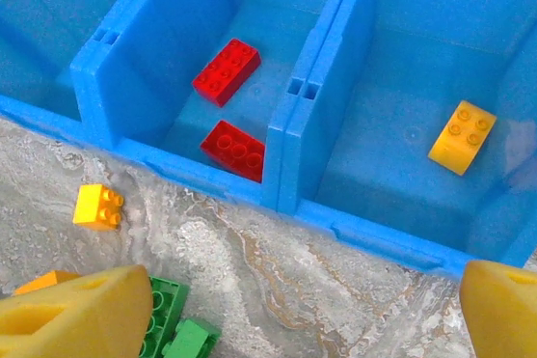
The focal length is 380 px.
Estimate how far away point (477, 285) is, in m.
0.086
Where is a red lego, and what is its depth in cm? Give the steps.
Location: (222, 76)
Endpoints: (204, 97), (251, 46)
Span in pixels = √((251 - 204)² + (97 - 46)²) = 69 px
Actual span ≈ 6.7 cm
Distance from the camera = focal length × actual span / span in pixels = 380 × 6.7 / 69 = 36.9 cm
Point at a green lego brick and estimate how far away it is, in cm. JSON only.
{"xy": [169, 293], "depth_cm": 28.1}
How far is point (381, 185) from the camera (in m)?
0.316
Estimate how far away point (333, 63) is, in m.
0.243
